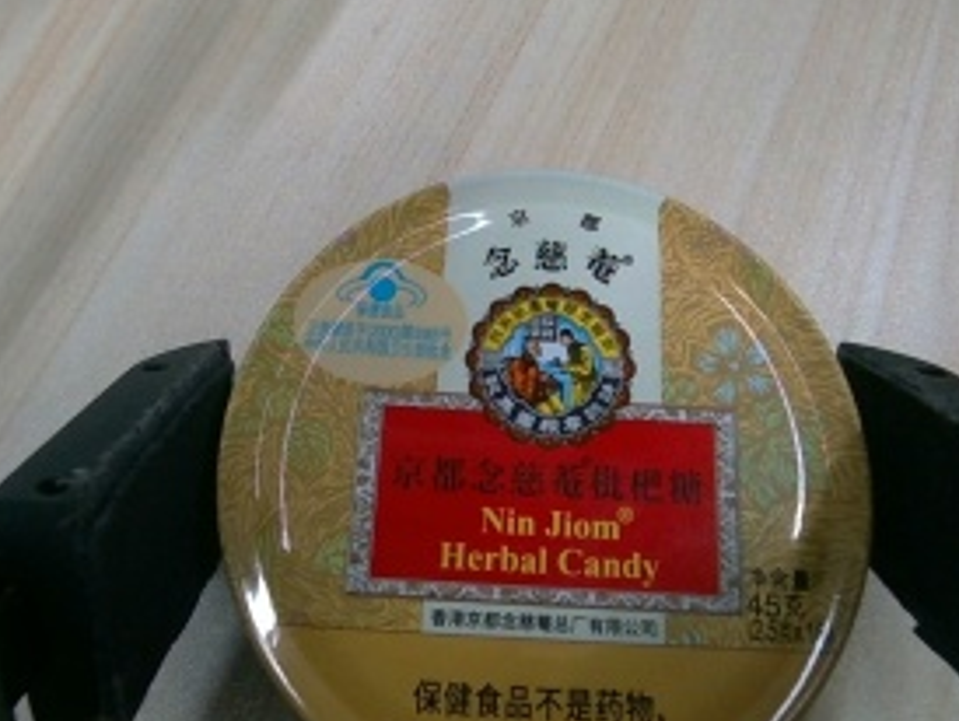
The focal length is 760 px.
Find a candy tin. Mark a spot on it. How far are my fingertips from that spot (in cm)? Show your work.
Where the fingertips would meet: at (527, 386), depth ≈ 11.4 cm
Candy tin: at (547, 477), depth ≈ 7.2 cm
Ahead = object depth − fingertip depth = 7.2 − 11.4 = -4.2 cm
Right of the fingertips ≈ -0.1 cm
Down from the fingertips ≈ 0.6 cm
Straight-line distance = √(ahead² + right² + down²) = √((-4.2)² + (-0.1)² + 0.6²) = 4.2 cm
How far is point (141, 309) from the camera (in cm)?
11.0
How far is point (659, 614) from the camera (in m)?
0.078
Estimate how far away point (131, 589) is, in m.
0.067
